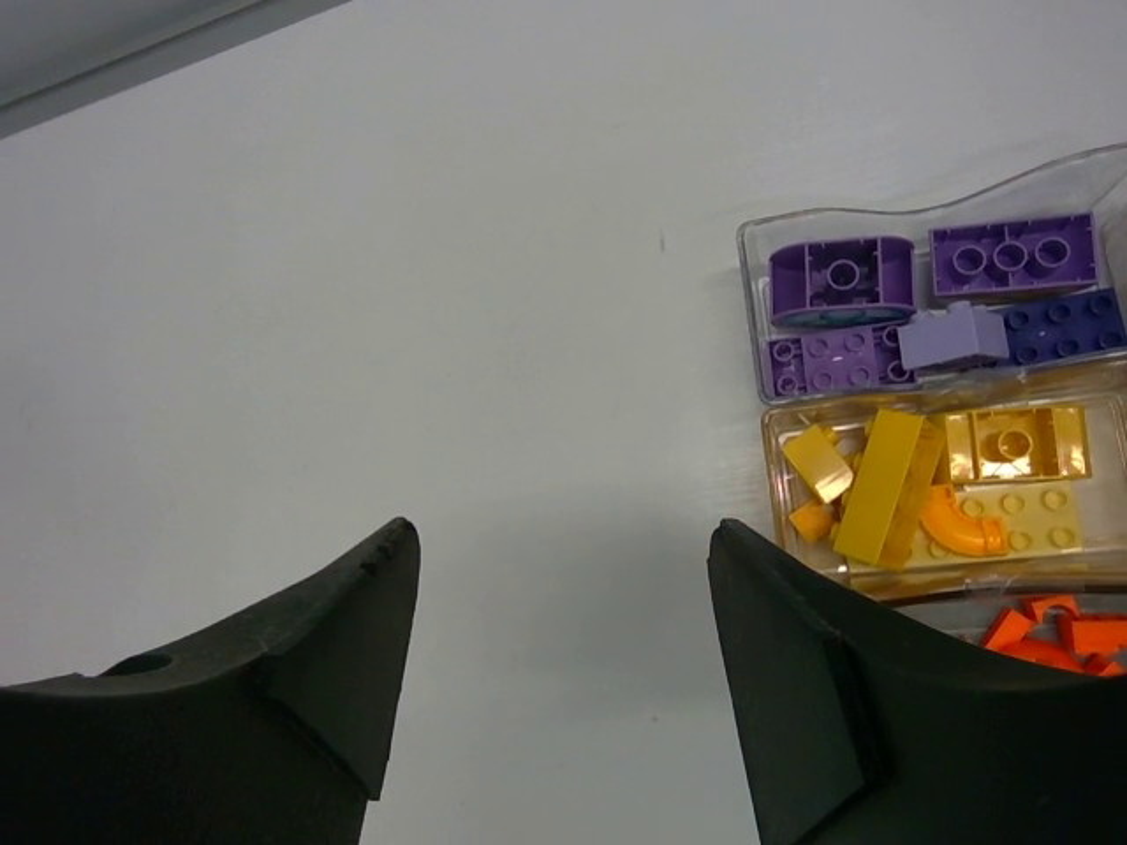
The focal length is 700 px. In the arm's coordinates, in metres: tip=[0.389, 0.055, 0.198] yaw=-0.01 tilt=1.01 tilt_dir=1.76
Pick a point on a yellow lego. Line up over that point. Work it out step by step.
Yellow lego: pixel (874, 536)
Spot straight below the gripper: (695, 528)
Offset right in the image ~ 0.079 m
Offset up in the image ~ -0.003 m
Image right, in the arm's axes = (cos(yaw), sin(yaw)) = (cos(-0.01), sin(-0.01)) = (1.000, -0.010)
Image up, in the arm's axes = (-sin(yaw), cos(yaw)) = (0.010, 1.000)
Move = offset right * image right + offset up * image up = 0.079 * (1.000, -0.010) + (-0.003) * (0.010, 1.000) = (0.079, -0.004) m
Target = tip + move = (0.389, 0.055) + (0.079, -0.004) = (0.468, 0.051) m
Length of the move = sqrt(0.079**2 + (-0.004)**2) = 0.079 m
Lined up already (within 0.02 m)? 0.079 >= 0.02, so no
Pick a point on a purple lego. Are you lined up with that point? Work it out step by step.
Purple lego: pixel (828, 282)
Spot straight below the gripper: (695, 528)
Offset right in the image ~ 0.069 m
Offset up in the image ~ 0.109 m
Image right, in the arm's axes = (cos(yaw), sin(yaw)) = (cos(-0.01), sin(-0.01)) = (1.000, -0.010)
Image up, in the arm's axes = (-sin(yaw), cos(yaw)) = (0.010, 1.000)
Move = offset right * image right + offset up * image up = 0.069 * (1.000, -0.010) + 0.109 * (0.010, 1.000) = (0.070, 0.108) m
Target = tip + move = (0.389, 0.055) + (0.070, 0.108) = (0.459, 0.163) m
Length of the move = sqrt(0.070**2 + 0.108**2) = 0.129 m
Lined up (within 0.02 m)? 0.129 >= 0.02, so no
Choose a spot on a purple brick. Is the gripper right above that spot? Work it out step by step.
Purple brick: pixel (964, 335)
Spot straight below the gripper: (695, 528)
Offset right in the image ~ 0.118 m
Offset up in the image ~ 0.076 m
Image right, in the arm's axes = (cos(yaw), sin(yaw)) = (cos(-0.01), sin(-0.01)) = (1.000, -0.010)
Image up, in the arm's axes = (-sin(yaw), cos(yaw)) = (0.010, 1.000)
Move = offset right * image right + offset up * image up = 0.118 * (1.000, -0.010) + 0.076 * (0.010, 1.000) = (0.119, 0.075) m
Target = tip + move = (0.389, 0.055) + (0.119, 0.075) = (0.508, 0.130) m
Length of the move = sqrt(0.119**2 + 0.075**2) = 0.141 m
Lined up (within 0.02 m)? 0.141 >= 0.02, so no
